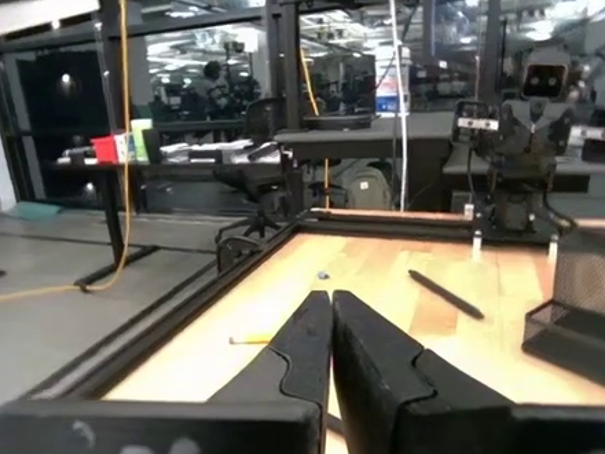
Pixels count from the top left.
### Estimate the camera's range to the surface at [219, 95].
3.78 m.

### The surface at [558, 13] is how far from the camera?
2.98 m.

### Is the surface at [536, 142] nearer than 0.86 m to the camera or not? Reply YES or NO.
YES.

